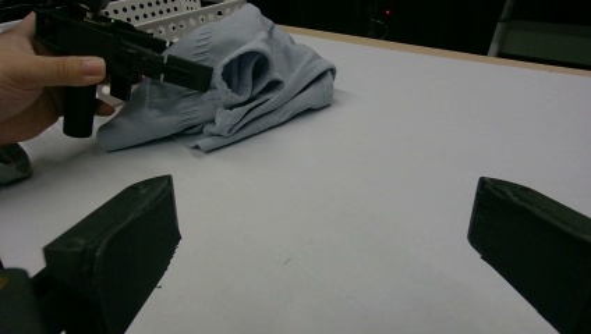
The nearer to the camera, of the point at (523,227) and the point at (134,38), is the point at (523,227).
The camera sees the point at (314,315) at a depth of 6.3 in.
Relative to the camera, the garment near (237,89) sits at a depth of 11.5 in.
